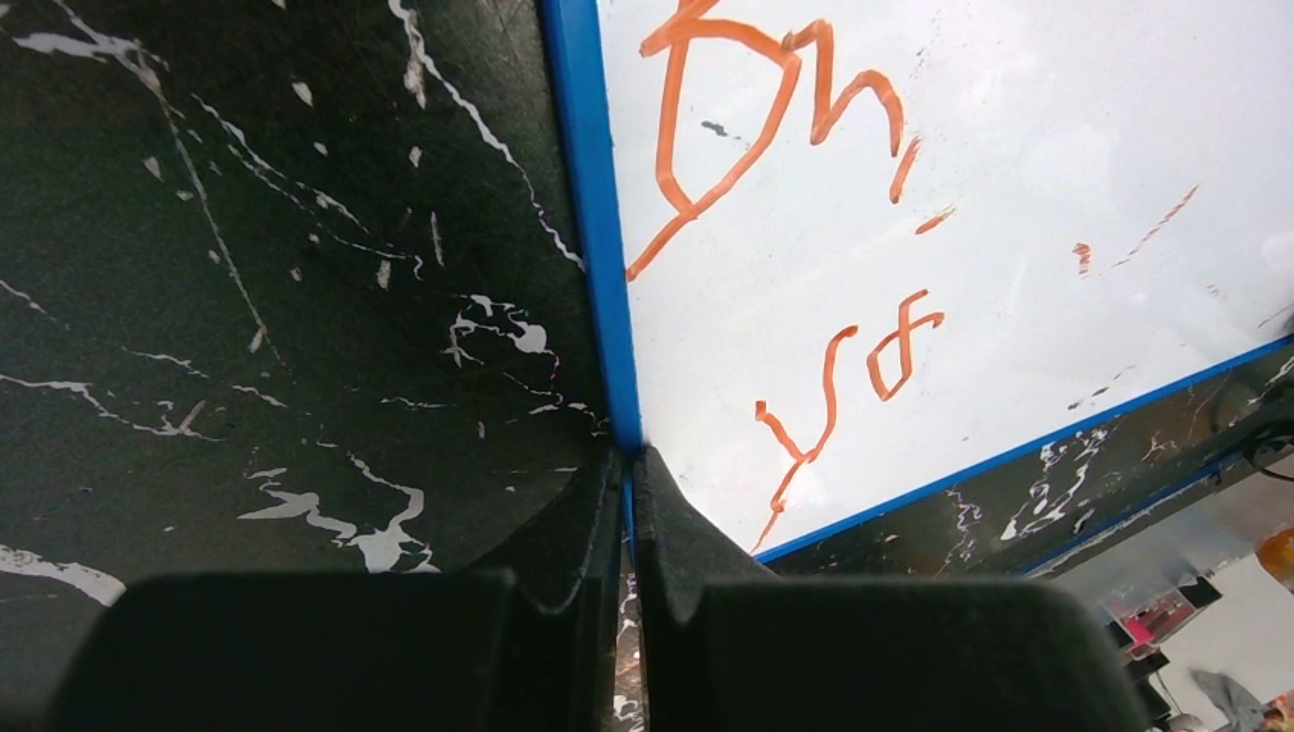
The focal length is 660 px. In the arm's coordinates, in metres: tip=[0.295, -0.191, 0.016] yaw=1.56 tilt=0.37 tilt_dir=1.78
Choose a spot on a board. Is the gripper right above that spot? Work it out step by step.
Board: pixel (994, 229)
Where the gripper would land: (624, 449)
Gap right in the image: about 0.084 m
Gap up in the image: about 0.041 m
Image right, in the arm's axes = (cos(yaw), sin(yaw)) = (cos(1.56), sin(1.56)) = (0.011, 1.000)
Image up, in the arm's axes = (-sin(yaw), cos(yaw)) = (-1.000, 0.011)
Move = gap right * image right + gap up * image up = 0.084 * (0.011, 1.000) + 0.041 * (-1.000, 0.011) = (-0.040, 0.084) m
New position = tip + move = (0.295, -0.191) + (-0.040, 0.084) = (0.255, -0.107) m
Distance to move = sqrt((-0.040)^2 + 0.084^2) = 0.093 m
Lined up (within 0.02 m)? 0.093 >= 0.02, so no
